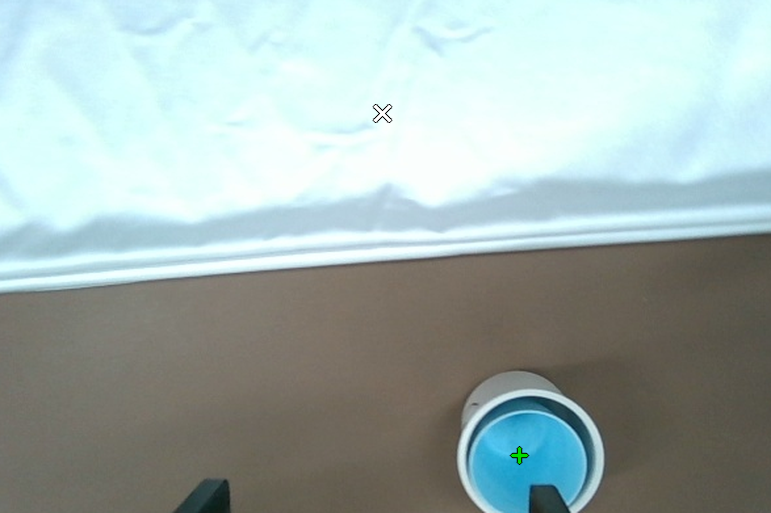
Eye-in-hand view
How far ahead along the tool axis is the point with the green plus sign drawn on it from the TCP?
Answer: Approximately 18.3 centimetres.
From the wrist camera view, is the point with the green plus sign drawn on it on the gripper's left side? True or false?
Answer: False.
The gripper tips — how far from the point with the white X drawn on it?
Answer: Approximately 32.3 centimetres.
